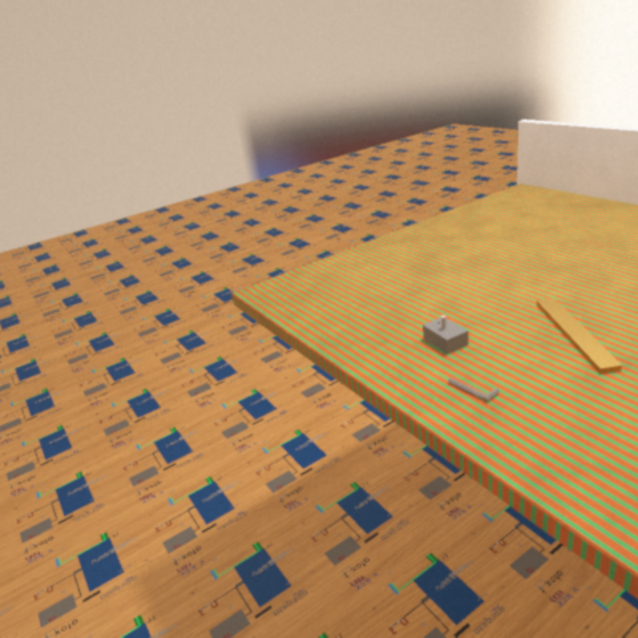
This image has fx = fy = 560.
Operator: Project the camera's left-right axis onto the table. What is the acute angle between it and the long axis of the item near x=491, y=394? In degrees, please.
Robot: 52
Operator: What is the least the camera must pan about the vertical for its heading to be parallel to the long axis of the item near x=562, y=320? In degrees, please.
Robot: 0
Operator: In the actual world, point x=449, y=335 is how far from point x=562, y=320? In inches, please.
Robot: 7
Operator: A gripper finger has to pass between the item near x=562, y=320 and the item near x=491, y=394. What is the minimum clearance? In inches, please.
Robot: 6
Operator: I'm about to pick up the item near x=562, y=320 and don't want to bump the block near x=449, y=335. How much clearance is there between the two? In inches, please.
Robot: 6
